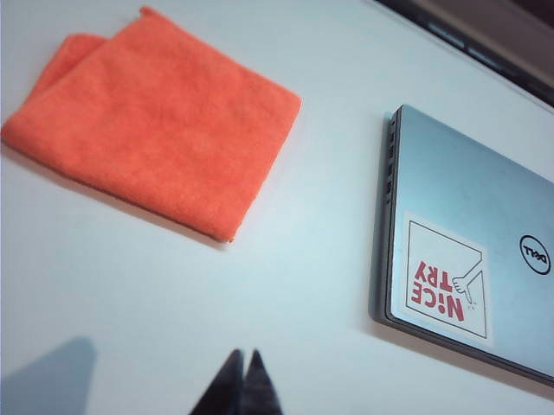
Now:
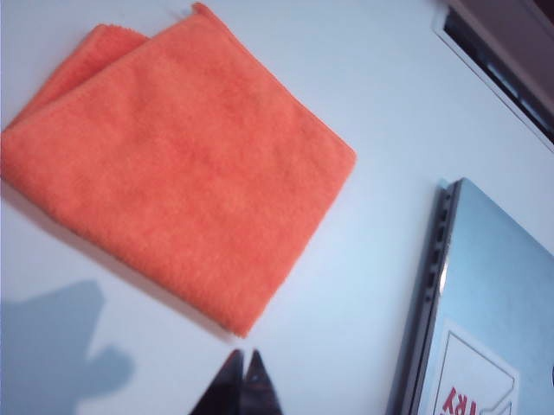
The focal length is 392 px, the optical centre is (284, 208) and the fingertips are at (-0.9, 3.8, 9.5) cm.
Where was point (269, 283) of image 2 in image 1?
[243, 198]
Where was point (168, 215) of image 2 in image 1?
[149, 159]
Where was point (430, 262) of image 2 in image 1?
[386, 174]
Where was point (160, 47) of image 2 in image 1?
[119, 42]
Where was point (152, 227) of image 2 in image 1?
[139, 169]
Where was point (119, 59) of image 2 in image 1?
[89, 55]
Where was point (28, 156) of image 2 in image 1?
[33, 130]
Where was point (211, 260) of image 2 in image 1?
[191, 186]
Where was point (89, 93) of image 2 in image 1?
[71, 82]
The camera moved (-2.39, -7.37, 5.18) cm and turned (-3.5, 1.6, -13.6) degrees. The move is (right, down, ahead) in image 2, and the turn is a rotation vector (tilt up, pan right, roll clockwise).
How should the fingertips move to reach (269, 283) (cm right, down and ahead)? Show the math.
Match in image 1: (243, 198)
Lens distortion: small
With the camera's turn undone = (243, 198) rotated by (3.5, -1.6, 13.6) degrees = (238, 163)
Shift in y = 163 - 283 = -120 px
Pixels from centre = 163 - 208 = -45 px
Depth = (focal length * move down - pixels from centre * move ahead) / shift = (392 * (-7.37) - (-45) * 5.18) / (-120) = (-2889.04 - (-233.1)) / (-120) = -2655.94 / (-120) = 22.1 cm
Right of the camera = (x - centre x) * depth / focal length = (269 - 284) * 22.1 / 392 = -0.8 cm
Down from the camera = (y - centre y) * depth / focal length = (283 - 208) * 22.1 / 392 = 4.2 cm
Offset = (right, down, depth) - fingertips = (-0.8, 4.2, 22.1) - (-0.9, 3.8, 9.5) = (0.1, 0.4, 12.6) cm
Between the fingers? no
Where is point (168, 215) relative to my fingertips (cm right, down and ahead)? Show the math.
Match in image 1: (149, 159)
Lens distortion: small
With the camera's turn undone = (149, 159) rotated by (3.5, -1.6, 13.6) degrees = (154, 102)
Shift in y = 102 - 215 = -113 px
Pixels from centre = 102 - 208 = -106 px
Depth = (focal length * move down - pixels from centre * move ahead) / shift = (392 * (-7.37) - (-106) * 5.18) / (-113) = (-2889.04 - (-549.08)) / (-113) = -2339.96 / (-113) = 20.7 cm
Right of the camera = (x - centre x) * depth / focal length = (168 - 284) * 20.7 / 392 = -6.1 cm
Down from the camera = (y - centre y) * depth / focal length = (215 - 208) * 20.7 / 392 = 0.4 cm
Offset = (right, down, depth) - fingertips = (-6.1, 0.4, 20.7) - (-0.9, 3.8, 9.5) = (-5.2, -3.4, 11.2) cm
Between the fingers? no
